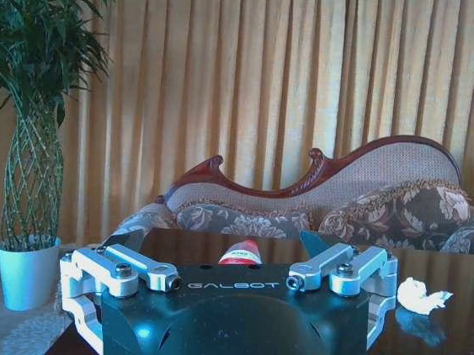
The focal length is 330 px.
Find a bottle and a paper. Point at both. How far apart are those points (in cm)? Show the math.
Bottle: at (242, 251), depth ≈ 49.6 cm
Paper: at (423, 296), depth ≈ 46.0 cm
Difference across the image ≈ 25.4 cm
Depth difference = 49.6 - 46.0 = 3.6 cm
Straight-line distance = sqrt(difference across the image^2 + depth difference^2) = sqrt(25.4^2 + 3.6^2) = 25.7 cm
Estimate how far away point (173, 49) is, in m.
2.44
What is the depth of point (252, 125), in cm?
242.4
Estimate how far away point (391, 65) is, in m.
2.37
